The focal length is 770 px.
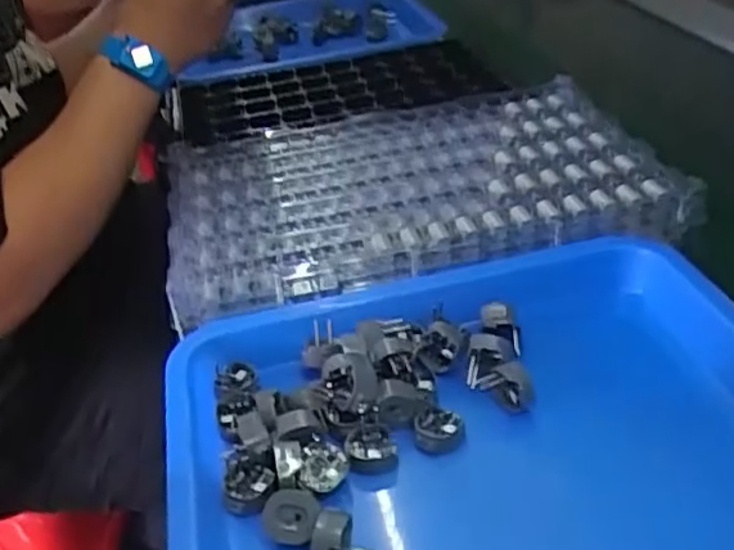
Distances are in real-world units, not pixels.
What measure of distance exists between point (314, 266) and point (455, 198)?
0.126 meters

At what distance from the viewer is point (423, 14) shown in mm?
1012

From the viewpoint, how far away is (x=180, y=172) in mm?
660

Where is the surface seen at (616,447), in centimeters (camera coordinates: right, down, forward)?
(16.8, 11.6, 52.0)

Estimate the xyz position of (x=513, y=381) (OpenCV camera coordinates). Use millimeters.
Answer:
(83, 60, 439)

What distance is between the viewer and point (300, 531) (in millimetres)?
374

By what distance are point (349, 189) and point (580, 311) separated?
197 mm

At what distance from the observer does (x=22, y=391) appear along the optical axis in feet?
2.186

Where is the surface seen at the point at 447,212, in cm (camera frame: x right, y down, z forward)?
(5.9, -4.5, 56.1)

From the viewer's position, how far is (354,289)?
50.6 centimetres

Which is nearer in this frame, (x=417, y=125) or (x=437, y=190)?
(x=437, y=190)

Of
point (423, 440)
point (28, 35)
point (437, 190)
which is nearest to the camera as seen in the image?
point (423, 440)

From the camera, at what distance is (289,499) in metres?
0.377

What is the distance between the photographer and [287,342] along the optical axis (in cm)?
48.9

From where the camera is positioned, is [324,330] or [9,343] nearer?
[324,330]

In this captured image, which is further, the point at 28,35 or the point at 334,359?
the point at 28,35

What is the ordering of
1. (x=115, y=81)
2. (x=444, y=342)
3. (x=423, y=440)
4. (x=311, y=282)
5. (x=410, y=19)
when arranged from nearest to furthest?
(x=423, y=440) < (x=444, y=342) < (x=311, y=282) < (x=115, y=81) < (x=410, y=19)

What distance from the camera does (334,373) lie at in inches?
17.66

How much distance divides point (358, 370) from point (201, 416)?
0.312ft

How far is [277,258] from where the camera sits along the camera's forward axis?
1.766 ft

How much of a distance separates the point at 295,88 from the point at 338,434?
505mm

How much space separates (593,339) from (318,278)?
189 millimetres

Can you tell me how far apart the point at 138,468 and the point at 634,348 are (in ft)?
1.481
